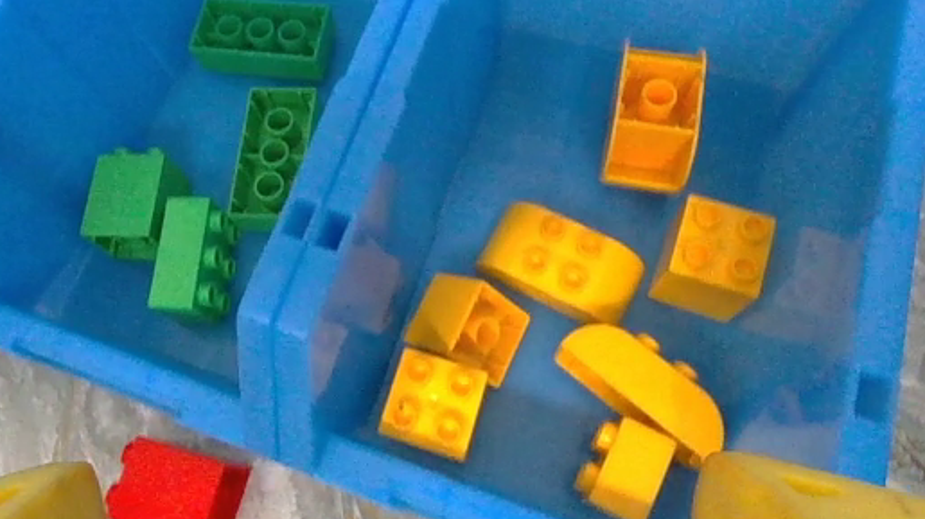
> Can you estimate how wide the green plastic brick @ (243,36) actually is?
I'd estimate 0.037 m.
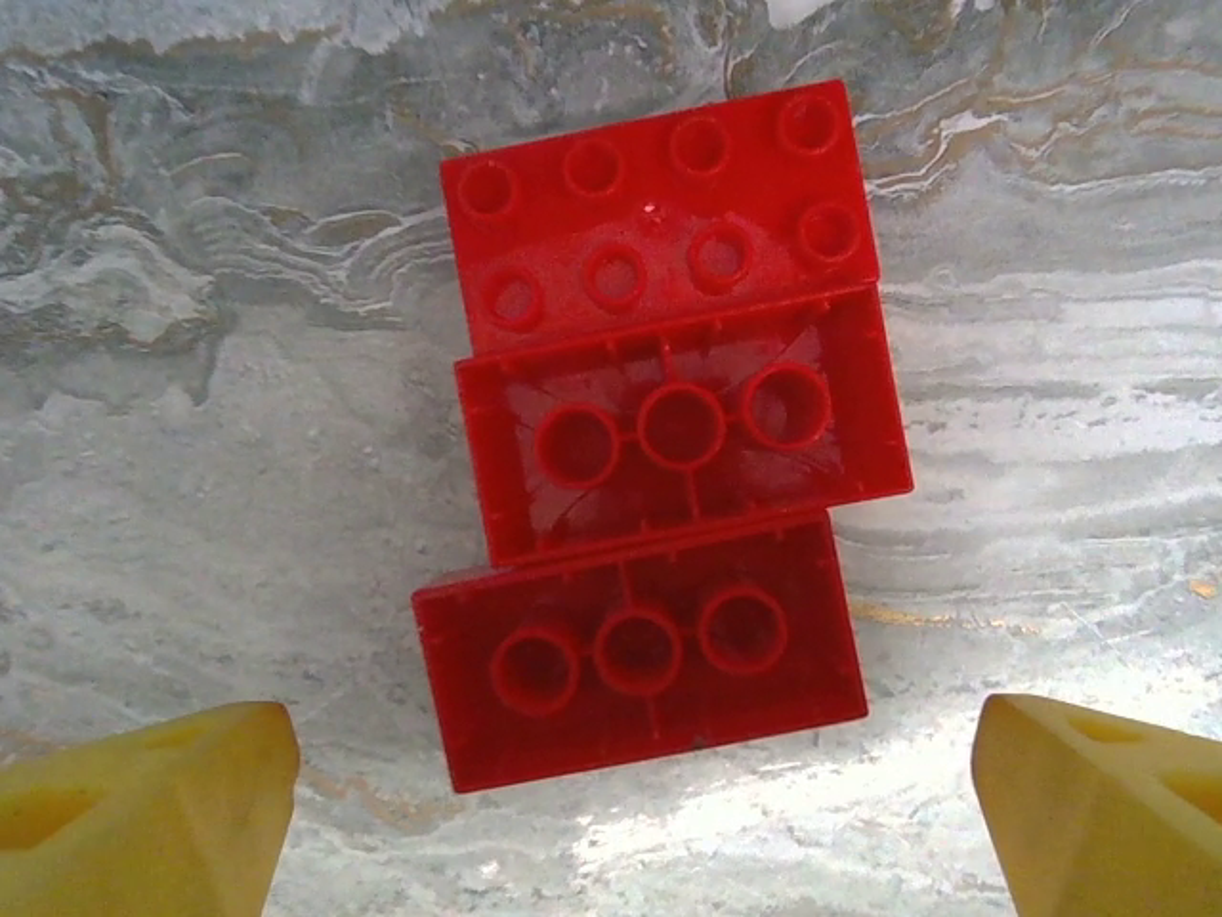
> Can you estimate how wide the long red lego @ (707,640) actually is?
I'd estimate 0.032 m.
